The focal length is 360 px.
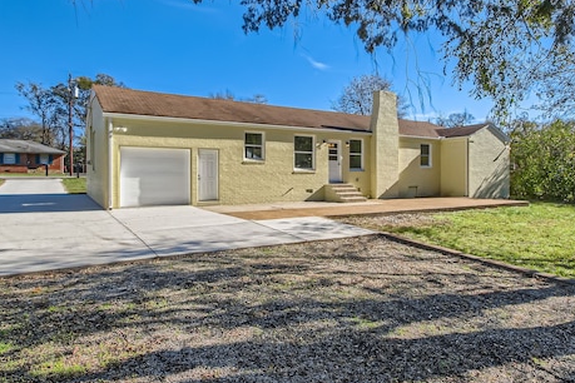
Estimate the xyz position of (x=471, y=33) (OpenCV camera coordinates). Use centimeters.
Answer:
(272, -235, 513)

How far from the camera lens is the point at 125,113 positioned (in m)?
11.1

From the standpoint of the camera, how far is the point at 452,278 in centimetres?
505

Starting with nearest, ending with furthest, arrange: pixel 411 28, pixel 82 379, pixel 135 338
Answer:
pixel 82 379
pixel 135 338
pixel 411 28

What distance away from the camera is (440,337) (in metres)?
3.31

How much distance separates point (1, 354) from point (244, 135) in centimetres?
1082

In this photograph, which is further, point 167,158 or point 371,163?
point 371,163

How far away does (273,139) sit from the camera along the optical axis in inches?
538

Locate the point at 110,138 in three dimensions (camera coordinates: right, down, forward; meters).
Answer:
(-5.40, -1.66, 11.09)

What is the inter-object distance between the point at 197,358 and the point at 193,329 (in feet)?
1.76

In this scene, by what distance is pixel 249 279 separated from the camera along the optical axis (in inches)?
191

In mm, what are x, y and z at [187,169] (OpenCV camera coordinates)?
(-3431, -788, 12465)

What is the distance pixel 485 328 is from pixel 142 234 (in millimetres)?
6389

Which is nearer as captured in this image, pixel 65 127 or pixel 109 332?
pixel 109 332

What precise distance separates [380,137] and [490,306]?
12010mm

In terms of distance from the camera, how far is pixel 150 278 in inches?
192

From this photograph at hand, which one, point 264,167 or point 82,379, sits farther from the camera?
point 264,167

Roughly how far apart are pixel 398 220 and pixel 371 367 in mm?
7804

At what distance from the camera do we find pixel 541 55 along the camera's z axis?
5.72 m

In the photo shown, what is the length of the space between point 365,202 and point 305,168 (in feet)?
8.90

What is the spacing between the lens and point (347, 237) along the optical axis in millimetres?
7674

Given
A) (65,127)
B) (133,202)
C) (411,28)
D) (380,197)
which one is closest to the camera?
(411,28)

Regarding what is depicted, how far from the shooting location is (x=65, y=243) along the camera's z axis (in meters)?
6.76
